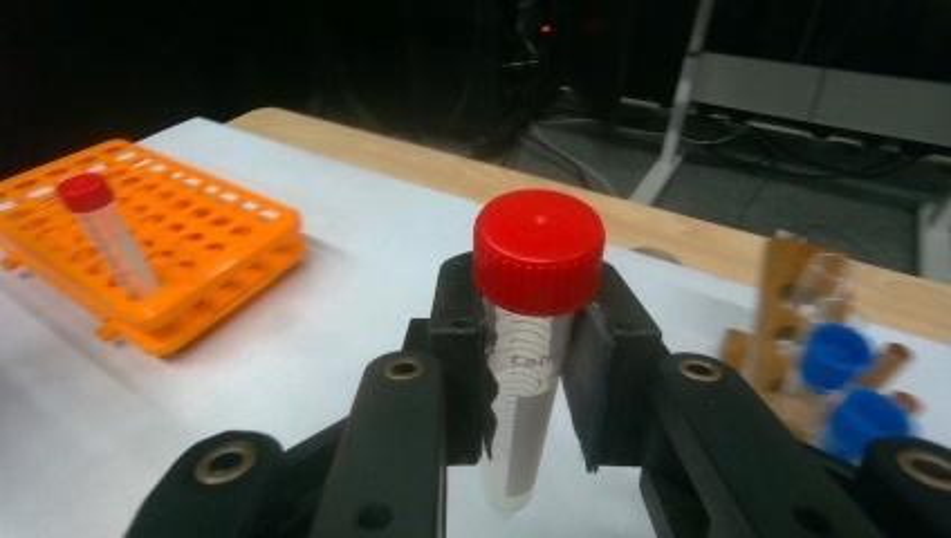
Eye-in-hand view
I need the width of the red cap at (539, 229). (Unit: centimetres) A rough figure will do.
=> Around 2 centimetres
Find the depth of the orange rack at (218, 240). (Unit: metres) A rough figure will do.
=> Around 0.32 metres
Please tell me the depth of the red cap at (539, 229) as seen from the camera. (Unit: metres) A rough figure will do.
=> Around 0.08 metres
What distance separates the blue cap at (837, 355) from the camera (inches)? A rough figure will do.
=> Around 6 inches
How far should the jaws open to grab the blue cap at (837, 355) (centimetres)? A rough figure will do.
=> Around 2 centimetres
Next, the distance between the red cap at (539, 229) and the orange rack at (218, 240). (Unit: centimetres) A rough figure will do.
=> Around 30 centimetres
